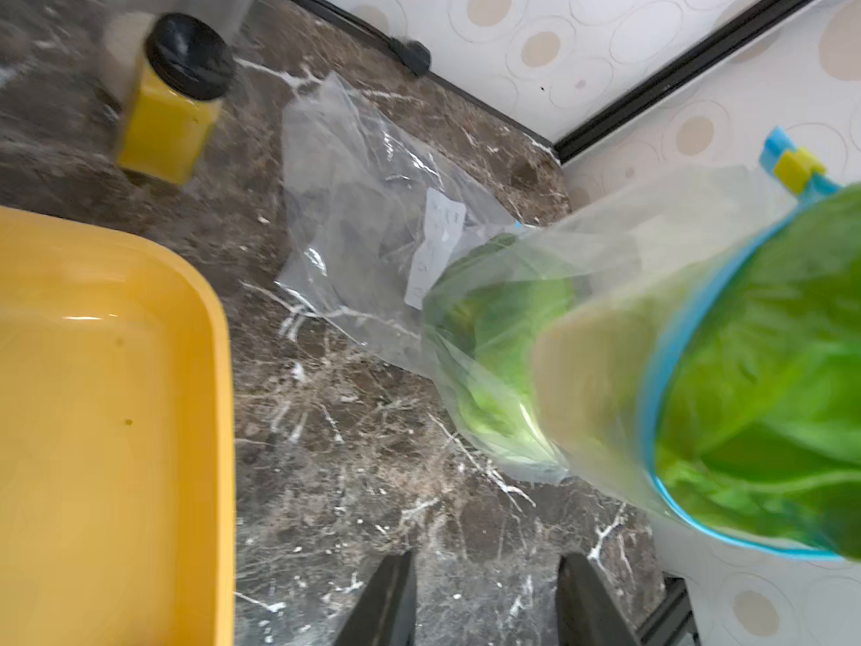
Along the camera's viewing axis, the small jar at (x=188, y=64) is 249 millimetres out.
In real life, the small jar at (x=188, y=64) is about 104 millimetres long.
